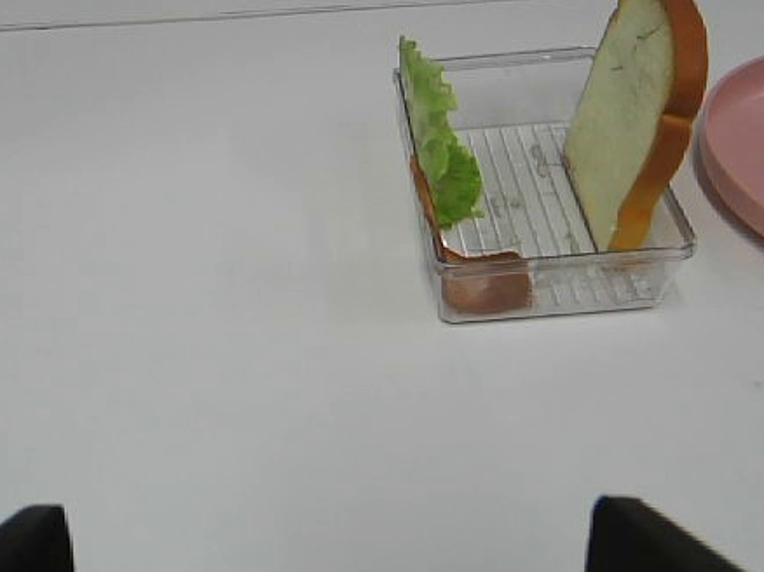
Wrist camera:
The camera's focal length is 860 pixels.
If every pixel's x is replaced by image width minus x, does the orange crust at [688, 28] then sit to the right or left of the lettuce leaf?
left
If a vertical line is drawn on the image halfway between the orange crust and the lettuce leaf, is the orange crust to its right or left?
right
